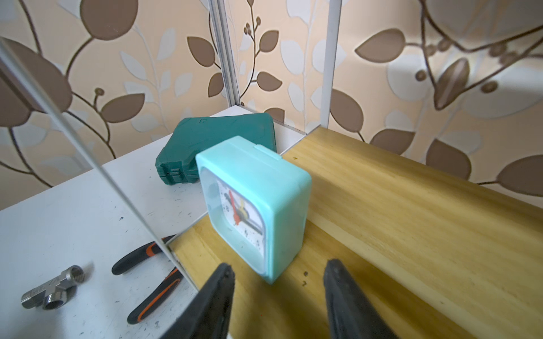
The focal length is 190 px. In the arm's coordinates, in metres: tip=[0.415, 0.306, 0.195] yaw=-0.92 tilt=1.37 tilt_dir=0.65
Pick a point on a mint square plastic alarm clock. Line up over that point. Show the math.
Mint square plastic alarm clock: pixel (265, 199)
Spot straight below the gripper: (278, 295)
Error right in the picture ~ -0.005 m
Error up in the picture ~ 0.015 m
Picture right, in the arm's axes = (cos(yaw), sin(yaw)) = (cos(-0.92), sin(-0.92)) = (0.606, -0.796)
Picture up, in the arm's axes = (-sin(yaw), cos(yaw)) = (0.796, 0.606)
Move = error right * picture right + error up * picture up = -0.005 * (0.606, -0.796) + 0.015 * (0.796, 0.606) = (0.009, 0.013) m
Target = tip + move = (0.415, 0.306) + (0.009, 0.013) = (0.424, 0.319) m
Length of the move = sqrt(0.009**2 + 0.013**2) = 0.016 m
Lined up to begin with (within 0.02 m)? 0.016 < 0.02, so yes
